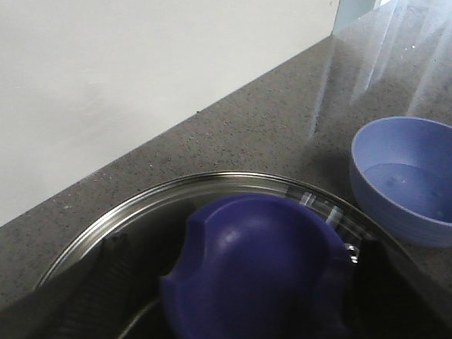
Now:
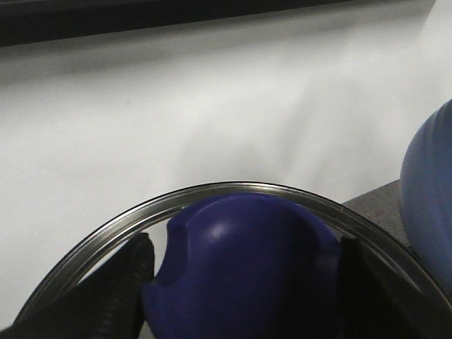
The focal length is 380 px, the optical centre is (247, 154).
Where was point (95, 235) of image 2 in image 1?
moved
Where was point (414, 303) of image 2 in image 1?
on the gripper
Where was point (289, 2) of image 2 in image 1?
out of view
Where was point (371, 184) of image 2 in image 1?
[156, 126]
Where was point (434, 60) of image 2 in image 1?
out of view
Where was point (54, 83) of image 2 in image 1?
out of view
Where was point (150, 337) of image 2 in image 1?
moved
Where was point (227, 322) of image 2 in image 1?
moved
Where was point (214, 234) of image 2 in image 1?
moved
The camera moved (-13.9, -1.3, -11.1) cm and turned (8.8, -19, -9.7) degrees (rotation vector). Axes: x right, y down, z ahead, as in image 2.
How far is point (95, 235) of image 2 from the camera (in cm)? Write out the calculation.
Match in image 1: it moved, so can't triangulate
Depth by eye ≈ 17.9 cm
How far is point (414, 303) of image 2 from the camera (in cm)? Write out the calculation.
Match in image 1: it moves with the camera, so can't triangulate
Depth by eye ≈ 7.7 cm
